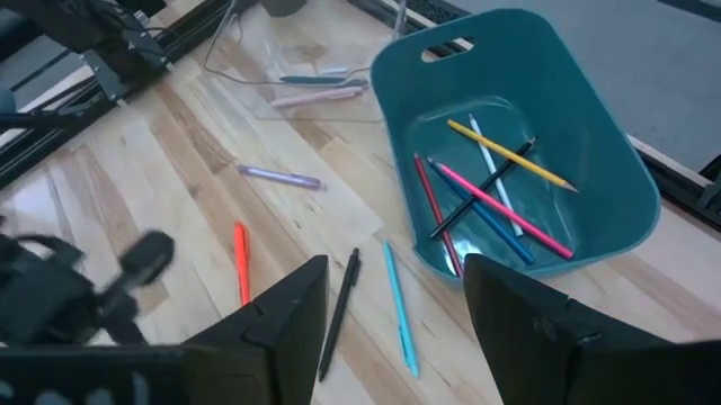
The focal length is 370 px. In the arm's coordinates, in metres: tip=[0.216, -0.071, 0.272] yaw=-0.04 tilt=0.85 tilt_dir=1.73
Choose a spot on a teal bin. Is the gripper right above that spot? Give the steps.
Teal bin: pixel (514, 82)
Going straight down, the gripper lands at: (435, 351)
Error right in the image ≈ 0.118 m
Error up in the image ≈ 0.291 m
Image right, in the arm's axes = (cos(yaw), sin(yaw)) = (cos(-0.04), sin(-0.04)) = (0.999, -0.040)
Image up, in the arm's axes = (-sin(yaw), cos(yaw)) = (0.040, 0.999)
Move = error right * image right + error up * image up = 0.118 * (0.999, -0.040) + 0.291 * (0.040, 0.999) = (0.130, 0.286) m
Goal = tip + move = (0.216, -0.071) + (0.130, 0.286) = (0.346, 0.215) m
Length of the move = sqrt(0.130^2 + 0.286^2) = 0.314 m
Lined up (within 0.02 m)? 0.314 >= 0.02, so no
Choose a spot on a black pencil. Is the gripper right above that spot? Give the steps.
Black pencil: pixel (354, 262)
Going straight down, the gripper lands at: (435, 351)
Error right in the image ≈ -0.084 m
Error up in the image ≈ 0.097 m
Image right, in the arm's axes = (cos(yaw), sin(yaw)) = (cos(-0.04), sin(-0.04)) = (0.999, -0.040)
Image up, in the arm's axes = (-sin(yaw), cos(yaw)) = (0.040, 0.999)
Move = error right * image right + error up * image up = -0.084 * (0.999, -0.040) + 0.097 * (0.040, 0.999) = (-0.080, 0.100) m
Goal = tip + move = (0.216, -0.071) + (-0.080, 0.100) = (0.136, 0.029) m
Length of the move = sqrt((-0.080)^2 + 0.100^2) = 0.128 m
Lined up (within 0.02 m)? 0.128 >= 0.02, so no
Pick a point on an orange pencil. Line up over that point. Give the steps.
Orange pencil: pixel (241, 241)
Going straight down, the gripper lands at: (435, 351)
Error right in the image ≈ -0.231 m
Error up in the image ≈ 0.134 m
Image right, in the arm's axes = (cos(yaw), sin(yaw)) = (cos(-0.04), sin(-0.04)) = (0.999, -0.040)
Image up, in the arm's axes = (-sin(yaw), cos(yaw)) = (0.040, 0.999)
Move = error right * image right + error up * image up = -0.231 * (0.999, -0.040) + 0.134 * (0.040, 0.999) = (-0.225, 0.143) m
Goal = tip + move = (0.216, -0.071) + (-0.225, 0.143) = (-0.009, 0.072) m
Length of the move = sqrt((-0.225)^2 + 0.143^2) = 0.267 m
Lined up already (within 0.02 m)? 0.267 >= 0.02, so no
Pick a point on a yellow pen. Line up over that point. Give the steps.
Yellow pen: pixel (464, 129)
Going straight down, the gripper lands at: (435, 351)
Error right in the image ≈ 0.058 m
Error up in the image ≈ 0.255 m
Image right, in the arm's axes = (cos(yaw), sin(yaw)) = (cos(-0.04), sin(-0.04)) = (0.999, -0.040)
Image up, in the arm's axes = (-sin(yaw), cos(yaw)) = (0.040, 0.999)
Move = error right * image right + error up * image up = 0.058 * (0.999, -0.040) + 0.255 * (0.040, 0.999) = (0.068, 0.252) m
Goal = tip + move = (0.216, -0.071) + (0.068, 0.252) = (0.284, 0.181) m
Length of the move = sqrt(0.068^2 + 0.252^2) = 0.261 m
Lined up already (within 0.02 m)? 0.261 >= 0.02, so no
